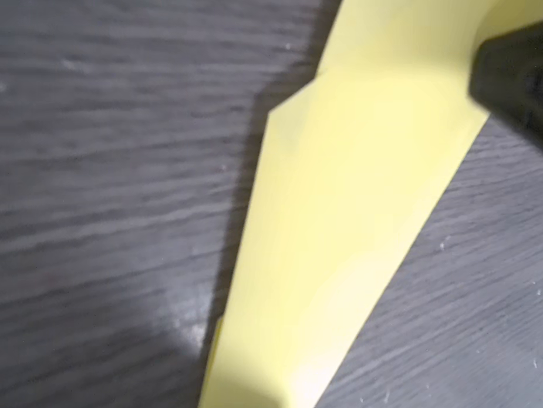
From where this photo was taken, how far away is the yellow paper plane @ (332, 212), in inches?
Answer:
3.4 in
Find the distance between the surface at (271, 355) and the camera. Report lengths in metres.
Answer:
0.088 m
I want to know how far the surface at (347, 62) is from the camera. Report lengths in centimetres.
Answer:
7.9 cm
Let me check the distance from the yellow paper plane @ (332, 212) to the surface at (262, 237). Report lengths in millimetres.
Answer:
18 mm
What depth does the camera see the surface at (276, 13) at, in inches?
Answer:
2.8 in
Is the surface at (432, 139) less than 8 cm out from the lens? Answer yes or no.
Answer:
no
